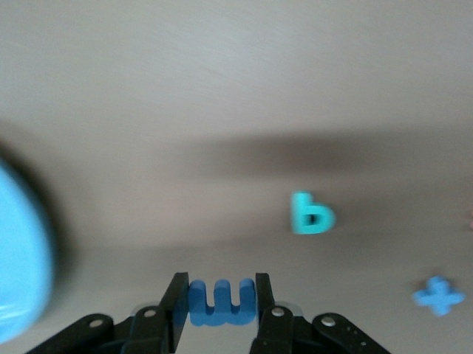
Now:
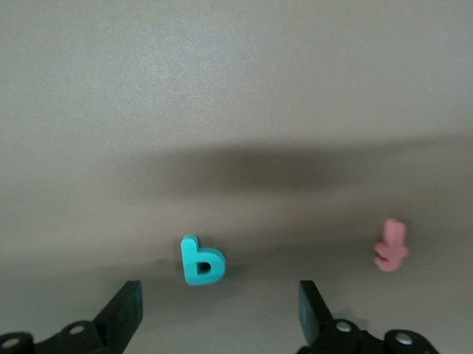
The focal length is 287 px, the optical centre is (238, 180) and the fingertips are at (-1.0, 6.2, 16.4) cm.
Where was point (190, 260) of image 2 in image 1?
[303, 212]
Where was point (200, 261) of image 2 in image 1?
[311, 213]
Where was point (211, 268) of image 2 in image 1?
[323, 218]
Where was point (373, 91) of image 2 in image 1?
out of view
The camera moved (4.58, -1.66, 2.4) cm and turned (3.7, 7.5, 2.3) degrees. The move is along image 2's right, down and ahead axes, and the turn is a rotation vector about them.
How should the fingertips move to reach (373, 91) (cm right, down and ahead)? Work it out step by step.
Same point in image 1: out of view, so can't triangulate
Depth by eye ≈ 16.5 cm
Right of the camera = (x − centre x) × depth / focal length = (373 − 238) × 16.5 / 287 = 7.8 cm
Down from the camera = (y − centre y) × depth / focal length = (91 − 180) × 16.5 / 287 = -5.1 cm
Offset = (right, down, depth) − fingertips = (7.8, -5.1, 16.5) − (-1.0, 6.2, 16.4) = (8.8, -11.3, 0.1) cm
Would closing now pinch that exact spot? no
